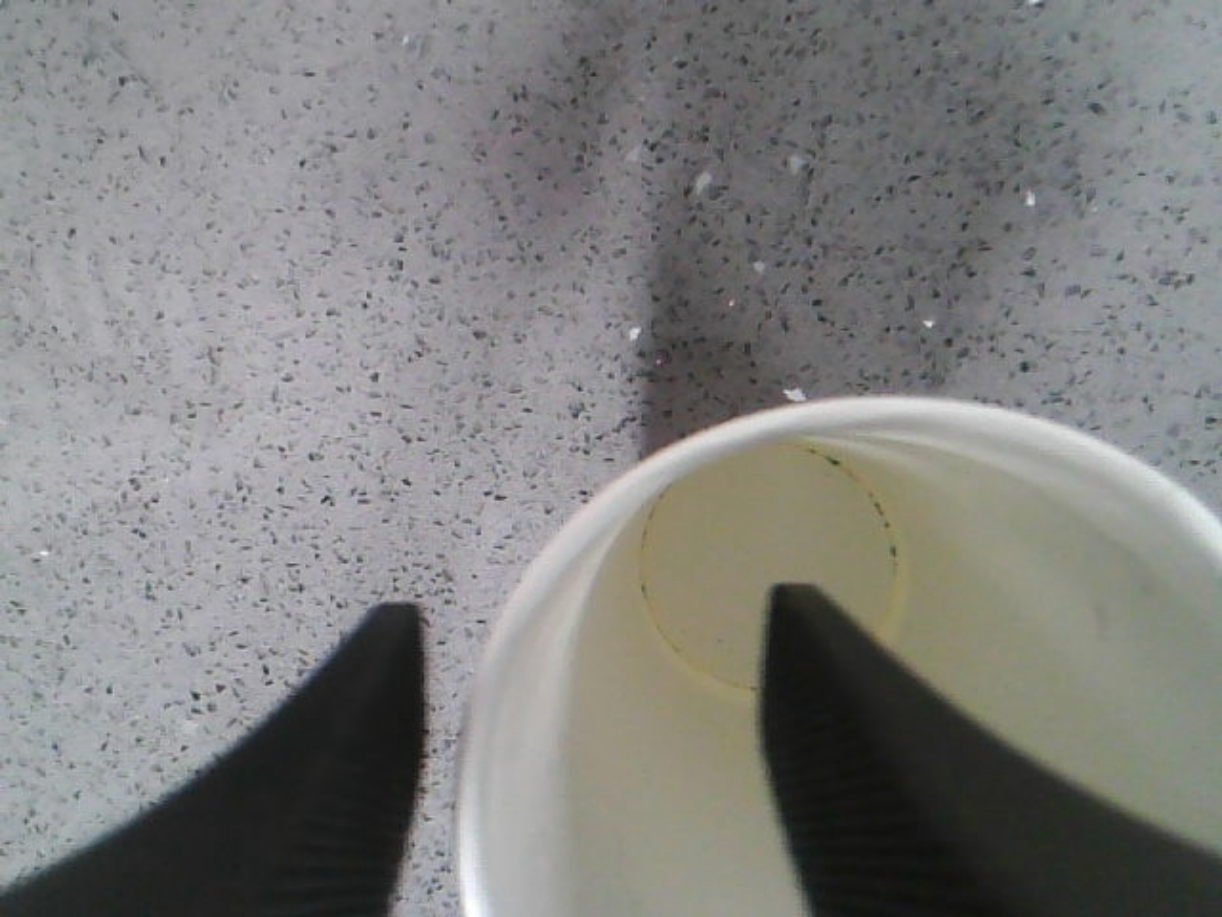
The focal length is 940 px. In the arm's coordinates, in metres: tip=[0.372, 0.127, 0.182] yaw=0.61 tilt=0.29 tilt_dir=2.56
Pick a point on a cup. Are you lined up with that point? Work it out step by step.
Cup: at (1028, 564)
Going straight down, the gripper lands at: (611, 581)
Gap right in the image ≈ 0.063 m
Gap up in the image ≈ 0.006 m
Image right, in the arm's axes = (cos(yaw), sin(yaw)) = (cos(0.61), sin(0.61)) = (0.820, 0.573)
Image up, in the arm's axes = (-sin(yaw), cos(yaw)) = (-0.573, 0.820)
Move = gap right · image right + gap up · image up = 0.063 · (0.820, 0.573) + 0.006 · (-0.573, 0.820) = (0.048, 0.041) m
New position = tip + move = (0.372, 0.127) + (0.048, 0.041) = (0.420, 0.168) m
Length of the move = √(0.048² + 0.041²) = 0.063 m
Lined up (within 0.02 m)? 0.063 ≥ 0.02, so no
